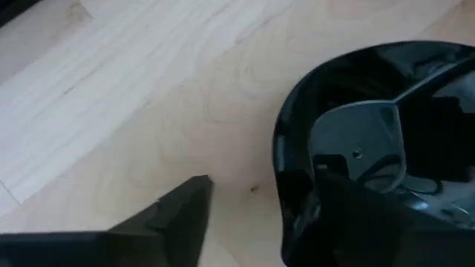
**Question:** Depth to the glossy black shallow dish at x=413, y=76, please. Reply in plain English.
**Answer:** From the viewpoint of this photo, the glossy black shallow dish at x=413, y=76 is 9.4 centimetres away.

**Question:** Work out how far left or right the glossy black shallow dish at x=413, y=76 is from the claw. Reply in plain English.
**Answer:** Centering the tool tip on the glossy black shallow dish at x=413, y=76 calls for a sideways translation of 5.8 centimetres right.

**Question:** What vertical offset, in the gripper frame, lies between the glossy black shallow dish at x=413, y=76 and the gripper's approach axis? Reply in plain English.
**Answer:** The gripper's vertical error to the glossy black shallow dish at x=413, y=76, expressed in its own frame, is 4.5 centimetres up.

